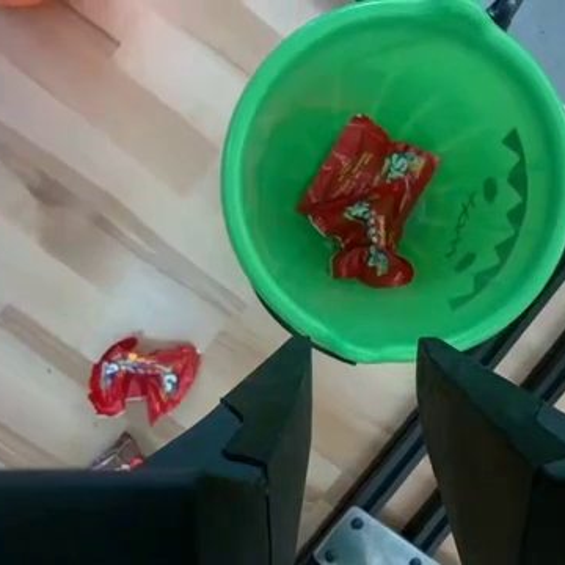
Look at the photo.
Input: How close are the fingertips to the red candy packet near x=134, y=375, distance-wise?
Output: 27.8 cm
